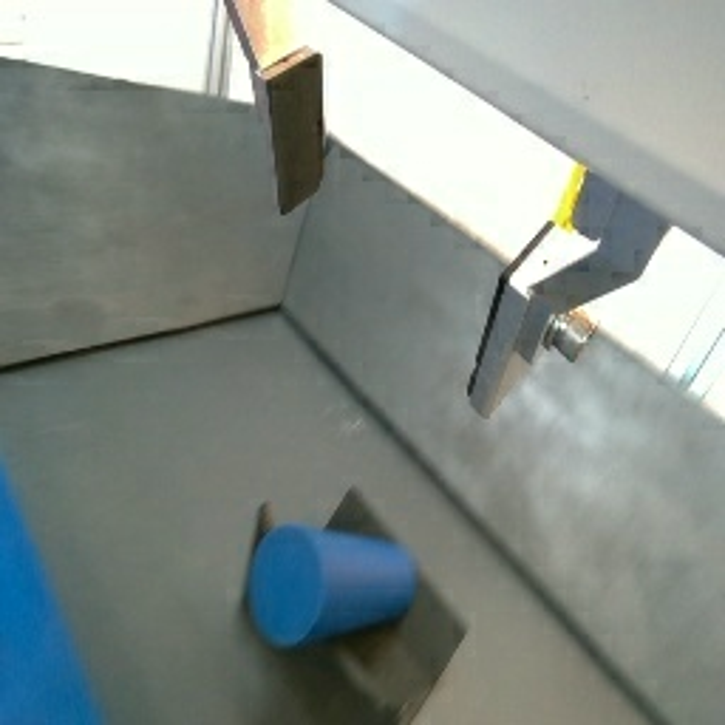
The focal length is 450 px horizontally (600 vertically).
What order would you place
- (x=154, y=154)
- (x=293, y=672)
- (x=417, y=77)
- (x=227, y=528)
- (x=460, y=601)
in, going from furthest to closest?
1. (x=417, y=77)
2. (x=154, y=154)
3. (x=460, y=601)
4. (x=227, y=528)
5. (x=293, y=672)

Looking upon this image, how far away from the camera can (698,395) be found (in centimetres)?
46.1

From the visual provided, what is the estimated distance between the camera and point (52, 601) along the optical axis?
22.6 cm

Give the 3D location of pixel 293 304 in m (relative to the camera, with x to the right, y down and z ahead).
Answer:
(-0.080, -0.060, 0.586)

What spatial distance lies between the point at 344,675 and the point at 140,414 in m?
0.26

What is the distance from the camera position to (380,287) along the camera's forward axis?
1.810 ft

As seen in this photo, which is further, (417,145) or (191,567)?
(417,145)

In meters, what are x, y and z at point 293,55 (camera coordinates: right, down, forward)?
(-0.017, -0.066, 0.124)

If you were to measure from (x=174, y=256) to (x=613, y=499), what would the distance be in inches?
18.99

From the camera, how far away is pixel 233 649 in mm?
289

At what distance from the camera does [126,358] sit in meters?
0.44

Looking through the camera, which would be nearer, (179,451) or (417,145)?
(179,451)

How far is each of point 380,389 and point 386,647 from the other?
0.23m

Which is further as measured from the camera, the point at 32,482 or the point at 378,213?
the point at 378,213

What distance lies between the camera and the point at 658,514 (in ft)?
1.29

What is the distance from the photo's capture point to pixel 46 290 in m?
0.40

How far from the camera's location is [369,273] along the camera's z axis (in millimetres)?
564

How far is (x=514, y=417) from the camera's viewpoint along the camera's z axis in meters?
0.46

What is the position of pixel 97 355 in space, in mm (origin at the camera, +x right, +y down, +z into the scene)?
(-250, -7, 430)

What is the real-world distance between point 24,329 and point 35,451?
9.9 cm

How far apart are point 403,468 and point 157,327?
11.18 inches

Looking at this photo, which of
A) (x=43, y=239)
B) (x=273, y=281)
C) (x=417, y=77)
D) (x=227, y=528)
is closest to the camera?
(x=227, y=528)

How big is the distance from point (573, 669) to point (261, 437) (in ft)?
1.01
